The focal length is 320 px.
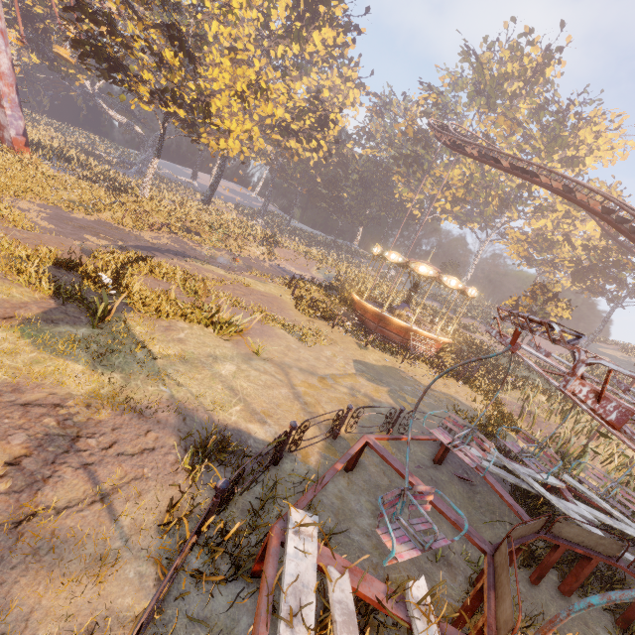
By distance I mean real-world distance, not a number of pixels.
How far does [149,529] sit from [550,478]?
367 inches

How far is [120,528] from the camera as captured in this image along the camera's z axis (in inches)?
141

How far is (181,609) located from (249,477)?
2.15 metres

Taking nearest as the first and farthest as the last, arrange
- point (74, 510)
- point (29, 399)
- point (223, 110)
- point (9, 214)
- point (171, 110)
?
point (74, 510) < point (29, 399) < point (9, 214) < point (171, 110) < point (223, 110)

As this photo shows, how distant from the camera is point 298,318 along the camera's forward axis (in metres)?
15.9

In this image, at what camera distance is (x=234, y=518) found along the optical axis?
412cm

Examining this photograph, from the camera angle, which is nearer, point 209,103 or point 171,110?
point 209,103

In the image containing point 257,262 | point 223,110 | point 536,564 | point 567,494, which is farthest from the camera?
point 257,262

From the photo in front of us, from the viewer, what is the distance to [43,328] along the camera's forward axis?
6625 mm

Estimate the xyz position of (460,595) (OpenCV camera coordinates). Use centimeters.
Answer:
(233, 452, 515)

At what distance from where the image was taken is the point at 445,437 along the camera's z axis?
6.40 metres

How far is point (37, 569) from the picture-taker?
305 cm

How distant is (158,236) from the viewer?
2261 centimetres

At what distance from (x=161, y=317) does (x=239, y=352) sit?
2.54 m

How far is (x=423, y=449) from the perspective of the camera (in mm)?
8859

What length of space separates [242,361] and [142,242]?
1435cm

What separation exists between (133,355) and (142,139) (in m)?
74.5

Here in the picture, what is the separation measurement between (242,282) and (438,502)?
1456 cm

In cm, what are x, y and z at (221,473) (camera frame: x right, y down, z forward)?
(-153, 250, 507)

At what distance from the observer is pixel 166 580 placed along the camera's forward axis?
2752 millimetres

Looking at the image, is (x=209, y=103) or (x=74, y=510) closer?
(x=74, y=510)

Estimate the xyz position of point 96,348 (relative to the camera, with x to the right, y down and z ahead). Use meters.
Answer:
(-4.68, 0.66, 6.73)
